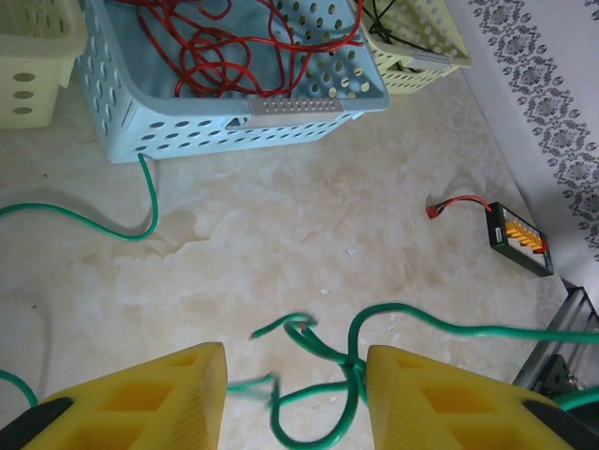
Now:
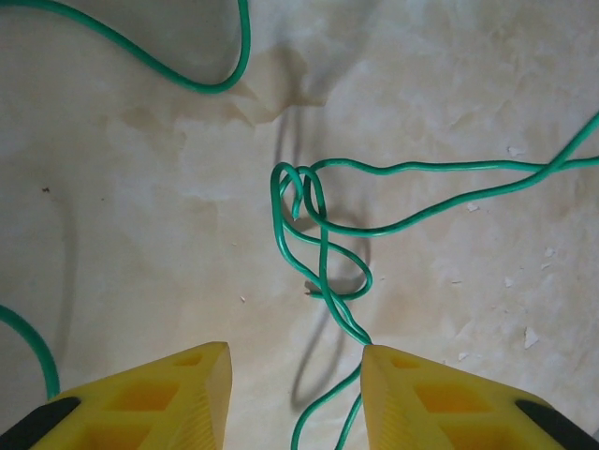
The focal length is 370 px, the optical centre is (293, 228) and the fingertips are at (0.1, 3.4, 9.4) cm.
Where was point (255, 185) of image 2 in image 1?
[167, 292]
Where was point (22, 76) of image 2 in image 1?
[25, 245]
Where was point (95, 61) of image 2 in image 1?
[67, 231]
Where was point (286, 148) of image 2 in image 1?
[186, 267]
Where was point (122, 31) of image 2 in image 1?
[83, 214]
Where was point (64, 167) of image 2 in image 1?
[45, 292]
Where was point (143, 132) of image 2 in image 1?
[94, 267]
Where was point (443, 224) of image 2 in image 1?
[302, 305]
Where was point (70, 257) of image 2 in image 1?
[47, 347]
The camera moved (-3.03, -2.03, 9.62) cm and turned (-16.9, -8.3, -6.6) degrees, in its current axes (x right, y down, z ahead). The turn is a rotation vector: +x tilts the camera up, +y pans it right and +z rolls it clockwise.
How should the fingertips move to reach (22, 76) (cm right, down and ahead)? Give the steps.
Same point in image 1: (25, 245)
Lens distortion: small
Without the rotation = (25, 245) rotated by (16.9, 8.3, 6.6) degrees = (97, 110)
Parallax in x = 97 - 22 = 75 px
Pixels from centre = 97 - 293 = -196 px
Depth = (focal length * move right - pixels from centre * move ahead) / parallax = (370 * (-3.03) - (-196) * 9.62) / 75 = (-1121.1 - (-1885.52)) / 75 = 764.42 / 75 = 10.2 cm
Right of the camera = (x - centre x) * depth / focal length = (22 - 293) * 10.2 / 370 = -7.5 cm
Down from the camera = (y - centre y) * depth / focal length = (76 - 228) * 10.2 / 370 = -4.2 cm
From the fingertips = (right, down, depth) - fingertips = (-7.5, -4.2, 10.2) - (0.1, 3.4, 9.4) = (-7.6, -7.6, 0.8) cm
Between the fingers? no
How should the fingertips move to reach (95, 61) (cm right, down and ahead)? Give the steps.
Same point in image 1: (67, 231)
Lens distortion: small
Without the rotation = (67, 231) rotated by (16.9, 8.3, 6.6) degrees = (133, 100)
Parallax in y = 100 - 61 = 39 px
Pixels from centre = 100 - 228 = -128 px
Depth = (focal length * move down - pixels from centre * move ahead) / parallax = (370 * (-2.03) - (-128) * 9.62) / 39 = (-751.1 - (-1231.36)) / 39 = 480.26 / 39 = 12.3 cm
Right of the camera = (x - centre x) * depth / focal length = (95 - 293) * 12.3 / 370 = -6.6 cm
Down from the camera = (y - centre y) * depth / focal length = (61 - 228) * 12.3 / 370 = -5.6 cm
From the fingertips = (right, down, depth) - fingertips = (-6.6, -5.6, 12.3) - (0.1, 3.4, 9.4) = (-6.7, -9.0, 2.9) cm
Between the fingers? no
